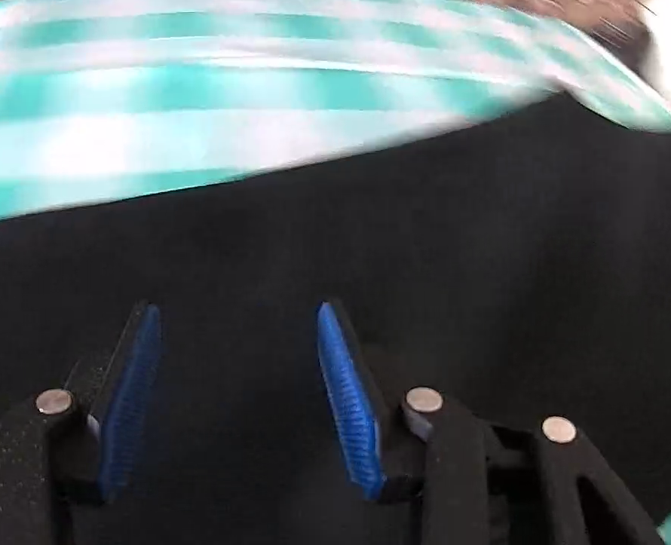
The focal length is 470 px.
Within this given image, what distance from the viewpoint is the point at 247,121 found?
24.7 cm

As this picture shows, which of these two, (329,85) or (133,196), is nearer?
(133,196)

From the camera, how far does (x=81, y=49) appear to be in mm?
268

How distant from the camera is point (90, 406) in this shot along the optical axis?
74 mm

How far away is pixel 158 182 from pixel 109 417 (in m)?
0.15

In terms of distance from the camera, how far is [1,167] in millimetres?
188

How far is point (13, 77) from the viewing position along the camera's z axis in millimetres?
234

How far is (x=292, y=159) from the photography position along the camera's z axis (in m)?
0.23

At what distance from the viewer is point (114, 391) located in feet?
0.26

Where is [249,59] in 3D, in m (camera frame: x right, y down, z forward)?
(-0.056, -0.146, 0.293)

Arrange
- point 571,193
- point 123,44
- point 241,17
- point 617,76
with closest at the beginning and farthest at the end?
point 571,193, point 123,44, point 241,17, point 617,76

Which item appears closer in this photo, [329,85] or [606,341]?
[606,341]

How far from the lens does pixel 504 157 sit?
0.823ft

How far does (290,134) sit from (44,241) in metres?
0.14

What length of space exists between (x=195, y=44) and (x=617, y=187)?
308 mm

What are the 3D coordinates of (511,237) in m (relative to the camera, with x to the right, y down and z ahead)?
(0.087, -0.014, 0.217)

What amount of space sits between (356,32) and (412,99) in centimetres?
10.4
